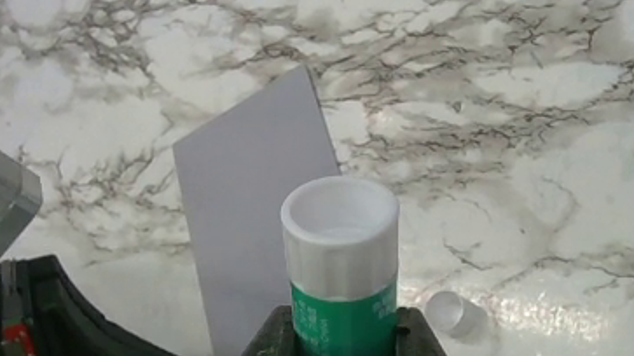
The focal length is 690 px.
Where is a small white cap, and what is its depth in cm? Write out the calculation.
Position in the image: (451, 314)
Edge pixels: (428, 299), (473, 329)
Size in pixels = sqrt((473 - 428)^2 + (329 - 299)^2) = 54 px
Physical size: about 2.7 cm
Depth = focal length * physical size / size in pixels = 690 * 2.7 / 54 = 34.5 cm
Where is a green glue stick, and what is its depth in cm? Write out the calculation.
Position in the image: (337, 219)
Edge pixels: (297, 339), (393, 339)
Size in pixels = 393 - 297 = 96 px
Physical size: about 1.7 cm
Depth = focal length * physical size / size in pixels = 690 * 1.7 / 96 = 12.2 cm
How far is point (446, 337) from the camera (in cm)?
34.4
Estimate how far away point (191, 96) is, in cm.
47.1
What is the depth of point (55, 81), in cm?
54.6
